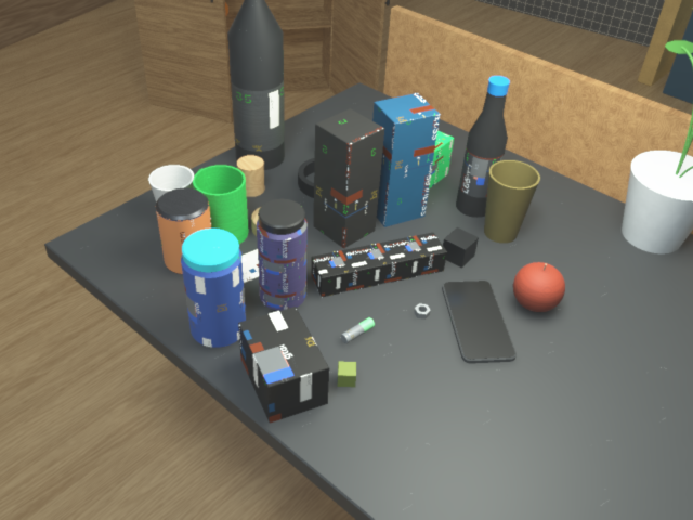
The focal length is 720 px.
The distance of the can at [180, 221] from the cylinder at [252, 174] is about 225 mm.
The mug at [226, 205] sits 1058 mm from the camera.
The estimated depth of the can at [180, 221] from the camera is 990 mm.
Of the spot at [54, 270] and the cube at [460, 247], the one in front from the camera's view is the cube at [460, 247].
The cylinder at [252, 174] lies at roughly 1183 mm from the camera.
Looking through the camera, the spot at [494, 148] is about 1110 mm away.
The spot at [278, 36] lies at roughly 1135 mm from the camera.
